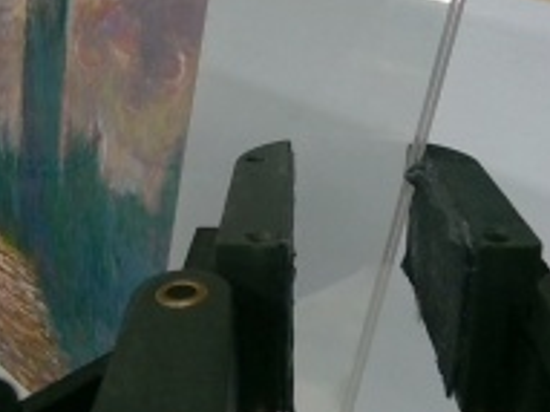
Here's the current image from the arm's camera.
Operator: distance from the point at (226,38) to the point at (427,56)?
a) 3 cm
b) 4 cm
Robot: b
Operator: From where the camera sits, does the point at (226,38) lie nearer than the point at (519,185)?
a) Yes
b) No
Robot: a
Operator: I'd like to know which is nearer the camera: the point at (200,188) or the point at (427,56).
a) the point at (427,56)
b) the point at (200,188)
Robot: a
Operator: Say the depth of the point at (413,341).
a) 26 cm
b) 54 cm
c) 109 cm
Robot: a
